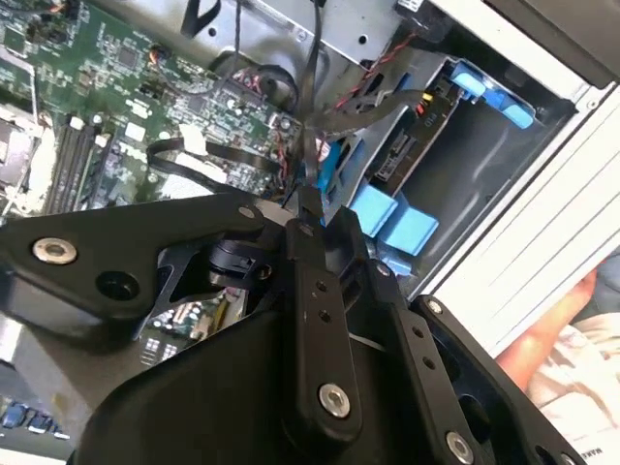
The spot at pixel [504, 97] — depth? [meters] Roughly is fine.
The spot at pixel [504, 97] sits about 0.19 m away.
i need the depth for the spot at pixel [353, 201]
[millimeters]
It's roughly 215 mm from the lens.
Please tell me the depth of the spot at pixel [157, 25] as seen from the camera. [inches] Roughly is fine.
The camera is 11 in from the spot at pixel [157, 25].
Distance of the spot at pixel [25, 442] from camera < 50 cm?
yes
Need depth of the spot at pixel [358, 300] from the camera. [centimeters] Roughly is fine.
It's about 11 cm away.
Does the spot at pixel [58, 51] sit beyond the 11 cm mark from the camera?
yes
